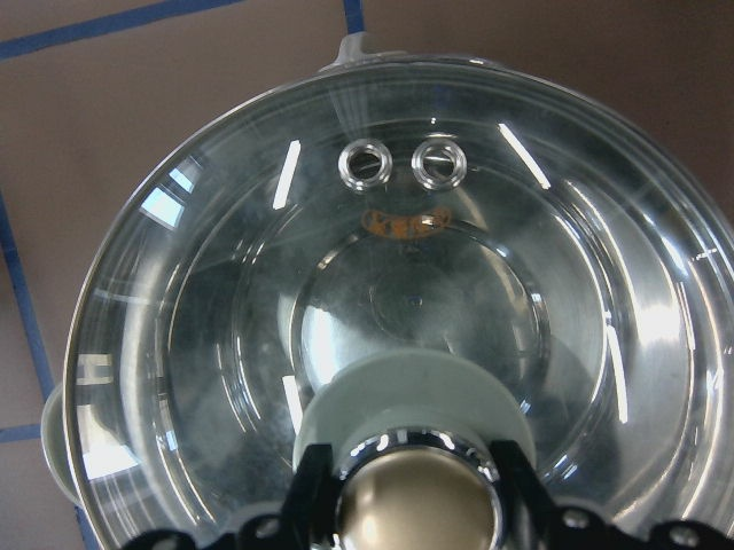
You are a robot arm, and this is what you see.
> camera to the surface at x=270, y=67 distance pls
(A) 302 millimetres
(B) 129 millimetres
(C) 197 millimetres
A
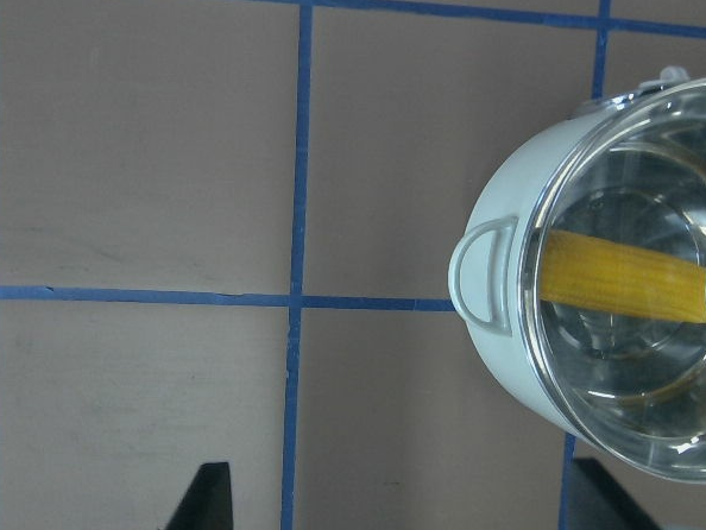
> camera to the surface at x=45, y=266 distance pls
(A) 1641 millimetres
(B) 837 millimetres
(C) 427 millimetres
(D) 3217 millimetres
C
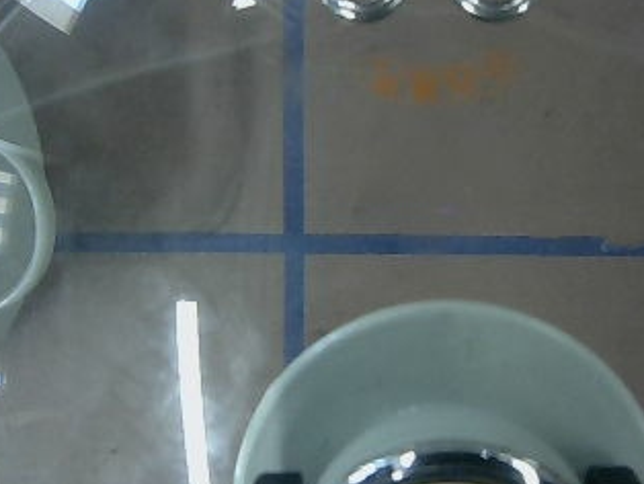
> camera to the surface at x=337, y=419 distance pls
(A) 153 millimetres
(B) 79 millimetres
A
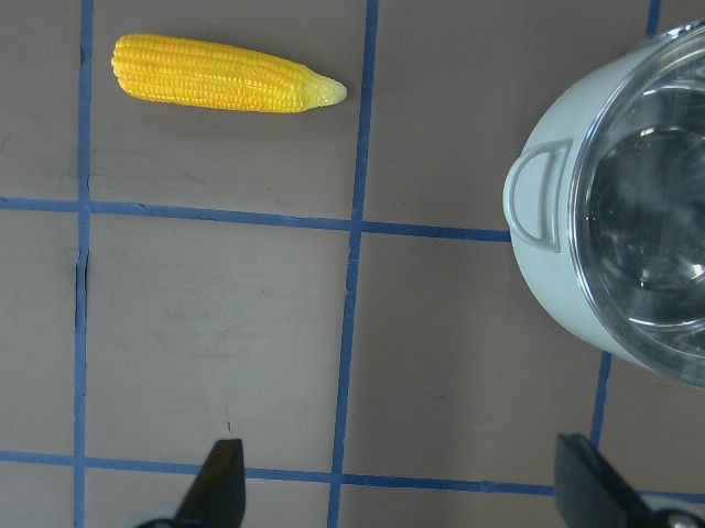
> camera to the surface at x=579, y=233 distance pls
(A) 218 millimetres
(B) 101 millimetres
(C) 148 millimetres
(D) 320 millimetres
D
